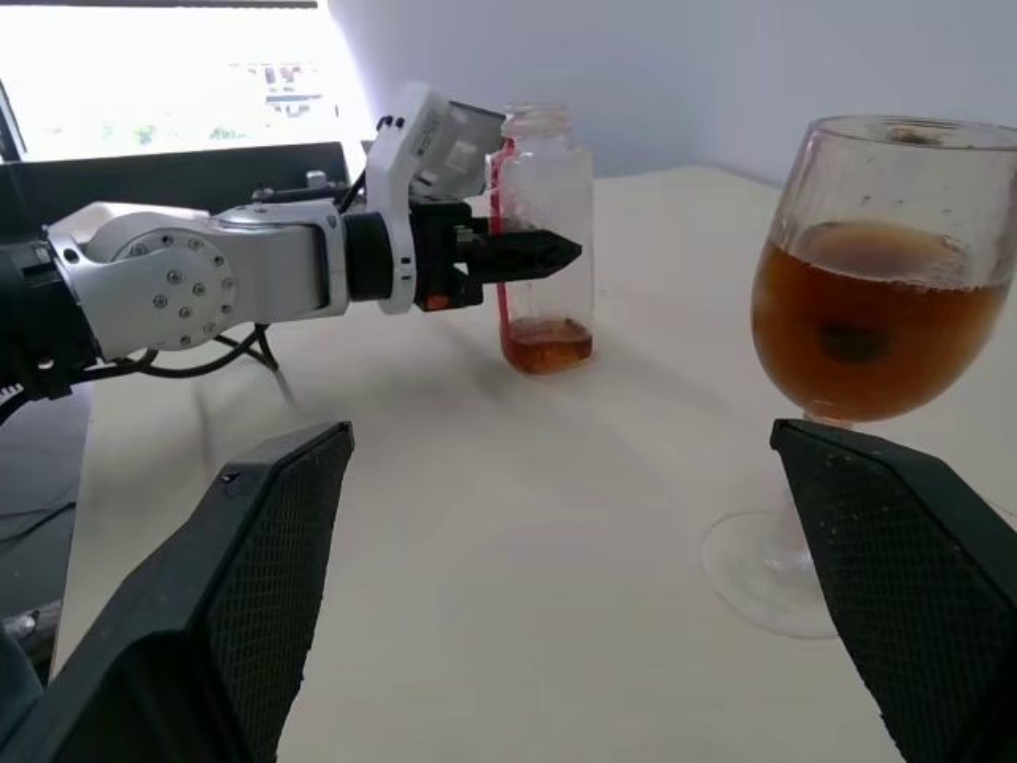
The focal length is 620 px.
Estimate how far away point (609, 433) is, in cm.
35.0
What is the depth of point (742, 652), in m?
0.23
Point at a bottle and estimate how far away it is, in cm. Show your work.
Location: (537, 175)
Edge pixels: (539, 103), (543, 372)
Apparent size = √((543 - 539)² + (372 - 103)²) = 269 px
Physical size ≈ 15.9 cm
Depth = focal length × physical size / apparent size = 620 × 15.9 / 269 = 36.6 cm
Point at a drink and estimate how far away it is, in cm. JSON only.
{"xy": [866, 318], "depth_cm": 17.8}
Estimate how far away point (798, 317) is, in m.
0.19
